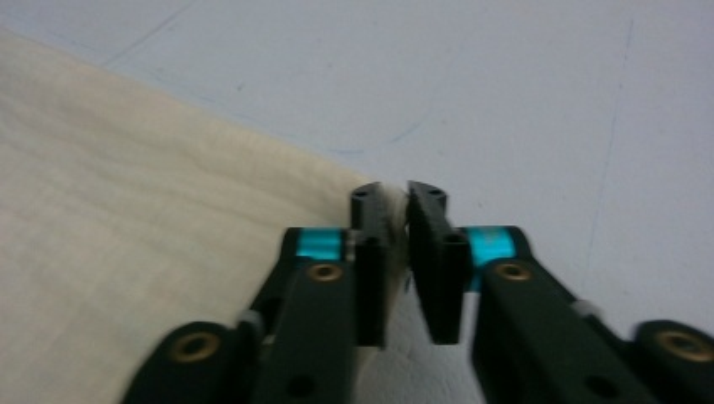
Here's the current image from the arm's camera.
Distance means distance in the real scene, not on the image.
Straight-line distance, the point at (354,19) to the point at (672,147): 5.9 in.
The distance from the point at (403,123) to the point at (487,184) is 1.6 in.
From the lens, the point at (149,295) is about 4.3 in away.
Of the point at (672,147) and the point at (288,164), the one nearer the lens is the point at (288,164).
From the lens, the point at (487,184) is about 5.3 in away.
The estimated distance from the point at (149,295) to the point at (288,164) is 2.3 in.
